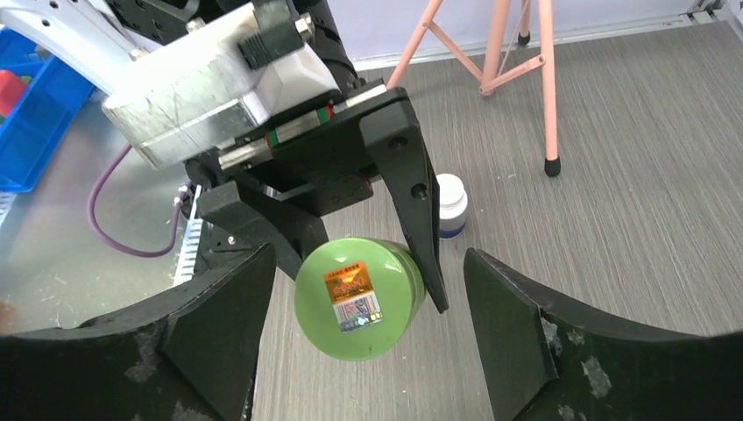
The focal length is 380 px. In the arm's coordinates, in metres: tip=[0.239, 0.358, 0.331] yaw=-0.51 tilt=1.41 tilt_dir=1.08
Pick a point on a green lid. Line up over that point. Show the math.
Green lid: at (359, 291)
Going straight down, the gripper lands at: (366, 256)
Offset right in the image ≈ -0.003 m
Offset up in the image ≈ -0.012 m
Image right, in the arm's axes = (cos(yaw), sin(yaw)) = (cos(-0.51), sin(-0.51)) = (0.873, -0.488)
Image up, in the arm's axes = (-sin(yaw), cos(yaw)) = (0.488, 0.873)
Move = offset right · image right + offset up · image up = -0.003 · (0.873, -0.488) + (-0.012) · (0.488, 0.873) = (-0.008, -0.009) m
New position = tip + move = (0.239, 0.358) + (-0.008, -0.009) = (0.231, 0.349) m
Distance to move = √((-0.008)² + (-0.009)²) = 0.012 m
Lined up before the move (within 0.02 m)? 0.012 < 0.02, so yes
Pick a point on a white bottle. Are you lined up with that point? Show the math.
White bottle: at (452, 195)
Going straight down, the gripper lands at: (366, 256)
Offset right in the image ≈ 0.063 m
Offset up in the image ≈ 0.167 m
Image right, in the arm's axes = (cos(yaw), sin(yaw)) = (cos(-0.51), sin(-0.51)) = (0.873, -0.488)
Image up, in the arm's axes = (-sin(yaw), cos(yaw)) = (0.488, 0.873)
Move = offset right · image right + offset up · image up = 0.063 · (0.873, -0.488) + 0.167 · (0.488, 0.873) = (0.136, 0.115) m
New position = tip + move = (0.239, 0.358) + (0.136, 0.115) = (0.375, 0.473) m
Distance to move = √(0.136² + 0.115²) = 0.178 m
Lined up (within 0.02 m)? 0.178 ≥ 0.02, so no
